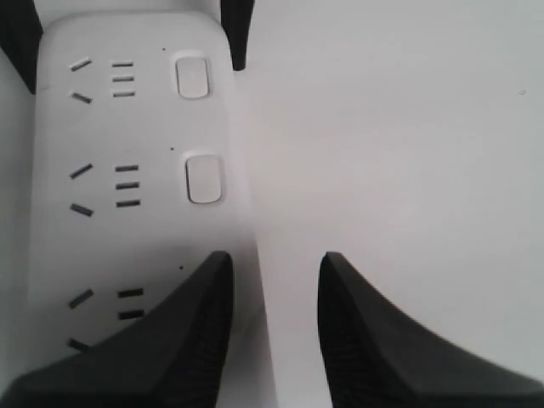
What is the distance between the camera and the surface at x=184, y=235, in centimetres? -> ~13.8 centimetres
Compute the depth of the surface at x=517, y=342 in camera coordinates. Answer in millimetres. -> ~169 millimetres
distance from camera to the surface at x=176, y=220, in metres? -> ~0.139 metres
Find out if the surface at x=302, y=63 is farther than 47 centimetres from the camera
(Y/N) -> N
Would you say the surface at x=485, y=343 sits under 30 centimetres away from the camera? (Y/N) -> Y
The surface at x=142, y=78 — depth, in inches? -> ~6.1 inches
